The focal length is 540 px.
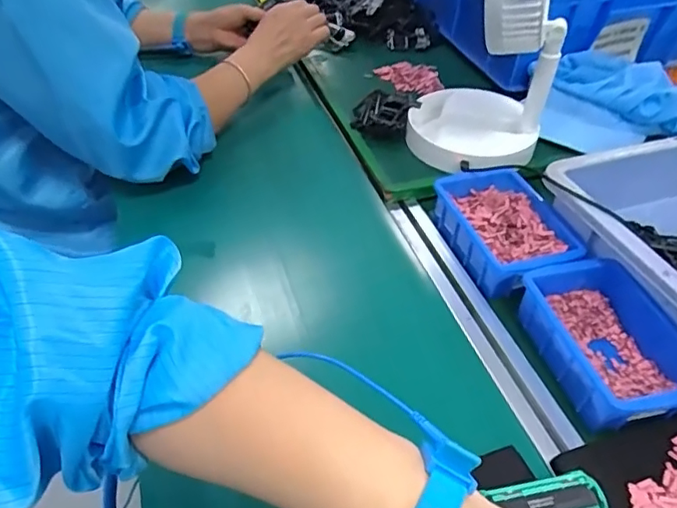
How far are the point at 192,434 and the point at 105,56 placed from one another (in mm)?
440

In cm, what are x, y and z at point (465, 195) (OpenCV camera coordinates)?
(13.6, -6.2, 60.5)

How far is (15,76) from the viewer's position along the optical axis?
0.538m

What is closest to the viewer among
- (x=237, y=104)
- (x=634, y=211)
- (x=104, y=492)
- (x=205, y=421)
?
(x=205, y=421)

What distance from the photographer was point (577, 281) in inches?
20.15

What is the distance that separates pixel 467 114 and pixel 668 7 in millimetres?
282

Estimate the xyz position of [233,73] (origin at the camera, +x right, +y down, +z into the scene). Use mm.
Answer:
(-137, -229, 690)

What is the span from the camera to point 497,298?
54.4cm

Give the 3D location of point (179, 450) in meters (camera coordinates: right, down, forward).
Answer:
(-0.085, 0.104, 0.274)

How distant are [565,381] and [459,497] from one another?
0.231 metres

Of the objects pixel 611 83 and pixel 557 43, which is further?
pixel 611 83

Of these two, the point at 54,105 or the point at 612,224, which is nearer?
the point at 612,224

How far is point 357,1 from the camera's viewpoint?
88.7cm

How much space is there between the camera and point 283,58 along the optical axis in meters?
0.747

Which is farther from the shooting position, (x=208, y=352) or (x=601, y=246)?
(x=601, y=246)

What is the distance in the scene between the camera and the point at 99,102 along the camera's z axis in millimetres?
549

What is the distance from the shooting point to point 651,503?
0.391 m

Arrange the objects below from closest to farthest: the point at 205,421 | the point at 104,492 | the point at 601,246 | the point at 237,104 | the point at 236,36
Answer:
the point at 205,421 → the point at 104,492 → the point at 601,246 → the point at 237,104 → the point at 236,36

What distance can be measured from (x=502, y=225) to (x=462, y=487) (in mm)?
349

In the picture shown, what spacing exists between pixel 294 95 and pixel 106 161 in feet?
1.083

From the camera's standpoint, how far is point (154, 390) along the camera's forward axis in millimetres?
260

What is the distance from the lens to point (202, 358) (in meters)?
0.272

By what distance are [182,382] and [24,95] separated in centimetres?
45.2
